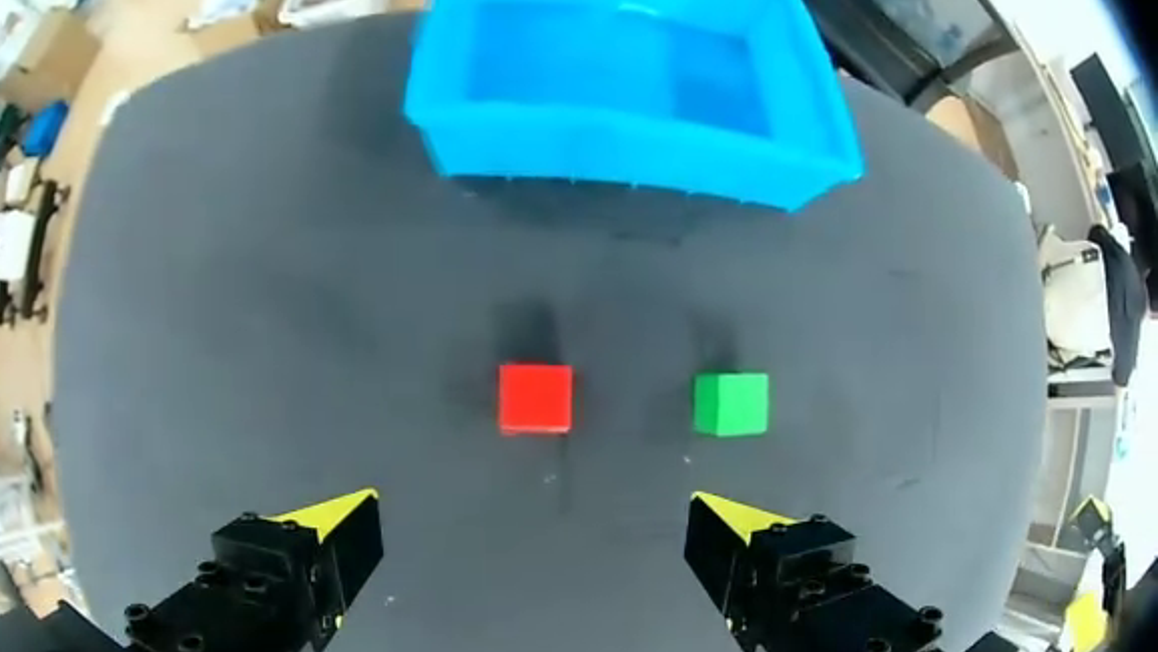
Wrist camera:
Is the breadth of the red cube seen at (536, 392) smaller than 2cm?
Answer: no
What's the camera depth reading for the green cube seen at (731, 402)?
Answer: 18.9cm
distance from camera to the blue plastic box seen at (607, 57)?
Answer: 23.1cm
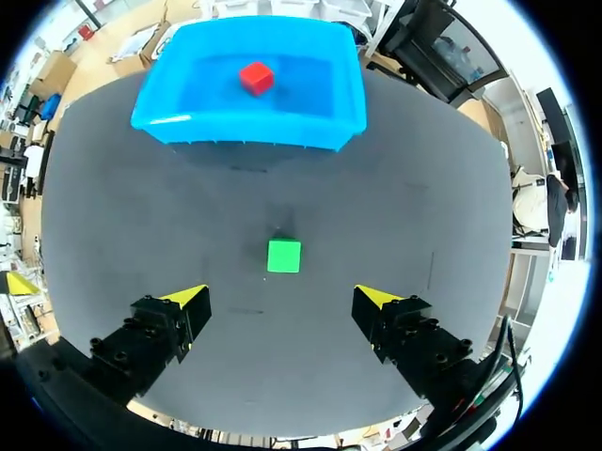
What's the camera depth reading for the red cube seen at (256, 75)?
Answer: 17.7cm
distance from camera to the blue plastic box seen at (193, 99)?
Answer: 20.1cm
